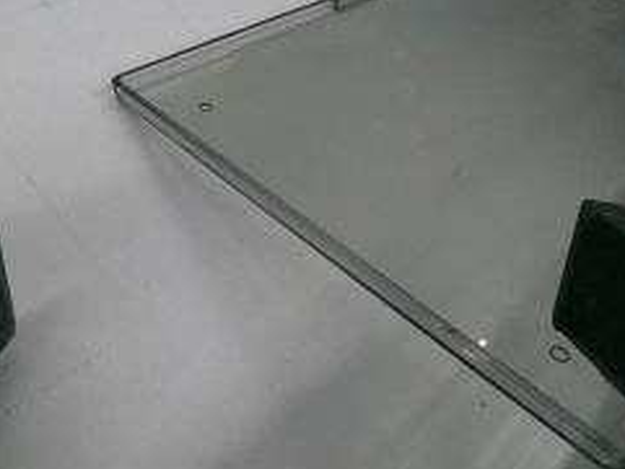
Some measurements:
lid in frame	Yes
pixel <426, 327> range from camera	0.130 m
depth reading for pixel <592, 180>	0.185 m
